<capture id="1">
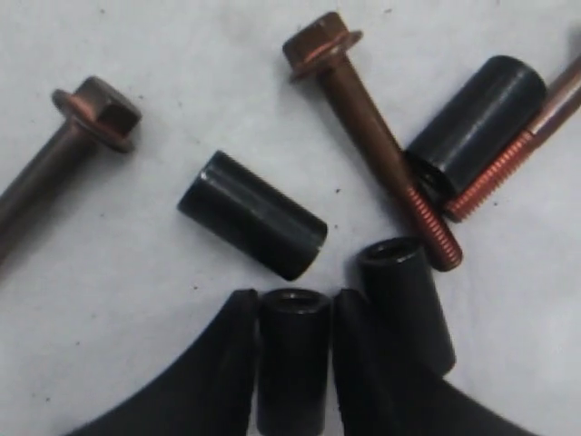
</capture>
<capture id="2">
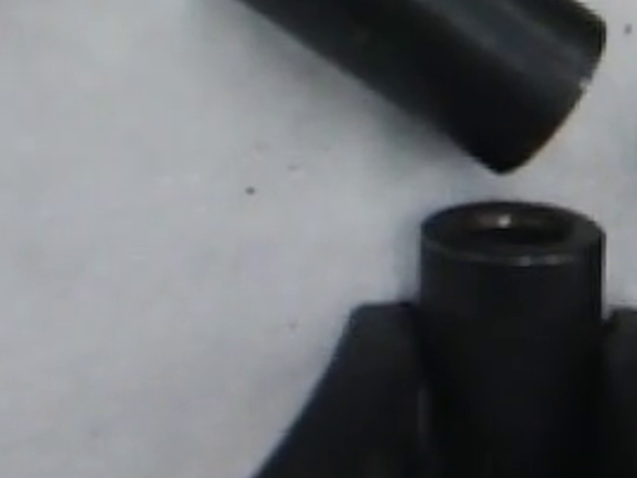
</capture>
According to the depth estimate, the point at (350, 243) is 12.2 cm from the camera.
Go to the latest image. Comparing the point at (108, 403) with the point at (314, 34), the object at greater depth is the point at (108, 403).
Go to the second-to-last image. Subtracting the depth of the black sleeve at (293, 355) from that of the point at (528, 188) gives 2.2 cm.
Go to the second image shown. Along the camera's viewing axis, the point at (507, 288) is 10.5 cm out.
